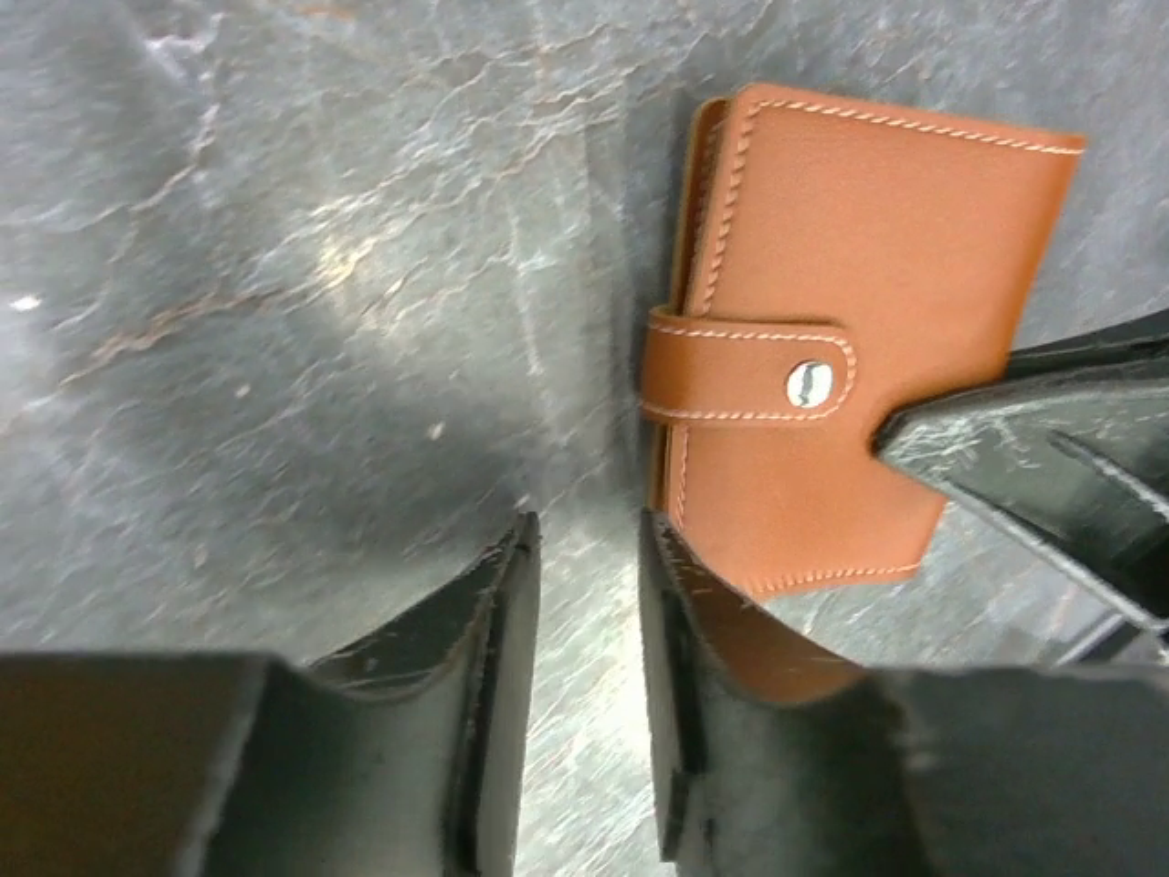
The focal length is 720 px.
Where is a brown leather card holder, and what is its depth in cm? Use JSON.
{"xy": [863, 238], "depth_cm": 13.3}
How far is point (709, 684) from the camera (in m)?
0.067
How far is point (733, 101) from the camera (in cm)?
12.0
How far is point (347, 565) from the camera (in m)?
0.132
